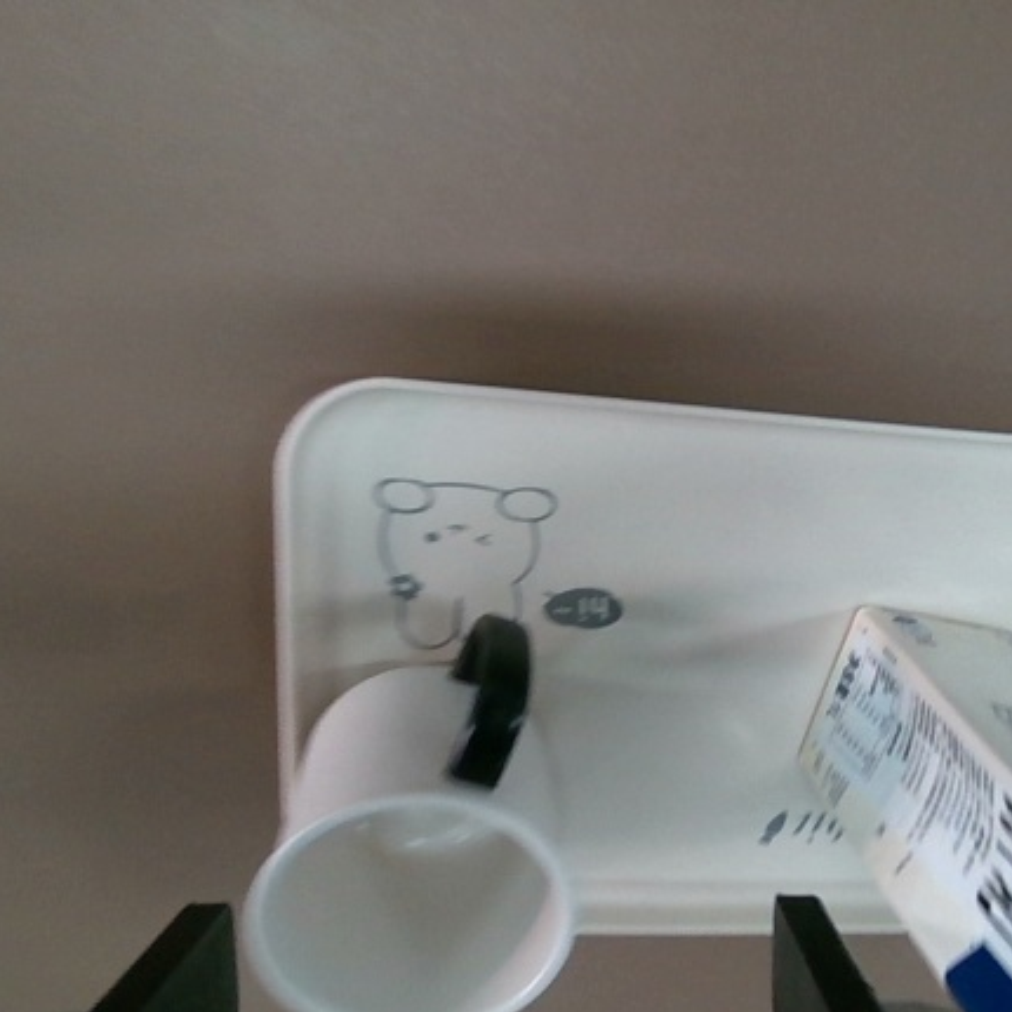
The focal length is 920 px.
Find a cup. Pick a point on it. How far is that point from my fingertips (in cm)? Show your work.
Where the fingertips would meet: pixel (510, 919), depth ≈ 16.4 cm
Cup: pixel (410, 907), depth ≈ 33.6 cm
Ahead = object depth − fingertip depth = 33.6 − 16.4 = 17.2 cm
Right of the fingertips ≈ -4.8 cm
Down from the fingertips ≈ 6.1 cm
Total distance = √(ahead² + right² + down²) = √(17.2² + (-4.8)² + 6.1²) = 18.9 cm
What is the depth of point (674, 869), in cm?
37.9
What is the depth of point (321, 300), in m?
0.278
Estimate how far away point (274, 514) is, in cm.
30.3
